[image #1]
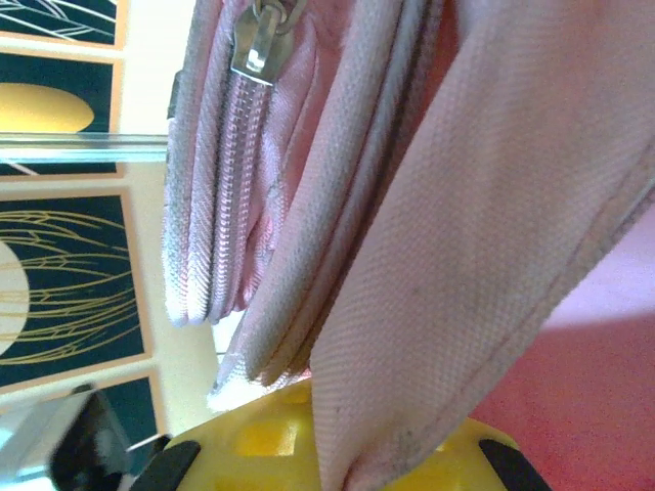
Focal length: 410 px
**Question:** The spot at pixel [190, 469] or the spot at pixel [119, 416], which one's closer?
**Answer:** The spot at pixel [190, 469]

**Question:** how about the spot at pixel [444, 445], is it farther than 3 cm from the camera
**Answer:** Yes

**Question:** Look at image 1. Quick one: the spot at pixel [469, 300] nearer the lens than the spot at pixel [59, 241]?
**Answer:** Yes

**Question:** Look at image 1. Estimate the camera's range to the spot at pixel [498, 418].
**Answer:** 21.4 cm

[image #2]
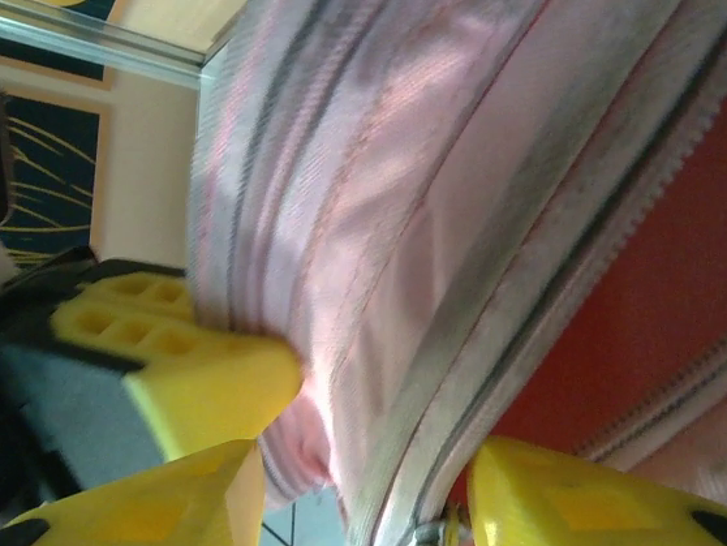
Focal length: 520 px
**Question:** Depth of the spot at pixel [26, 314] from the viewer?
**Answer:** 13.3 cm

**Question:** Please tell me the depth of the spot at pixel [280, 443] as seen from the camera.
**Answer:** 15.0 cm

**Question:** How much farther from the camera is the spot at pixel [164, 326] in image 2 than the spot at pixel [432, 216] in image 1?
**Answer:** 6.3 cm

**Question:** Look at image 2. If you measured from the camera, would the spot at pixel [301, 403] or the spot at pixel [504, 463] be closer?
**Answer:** The spot at pixel [504, 463]

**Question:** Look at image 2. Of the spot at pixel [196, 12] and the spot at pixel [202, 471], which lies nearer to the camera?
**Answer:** The spot at pixel [202, 471]

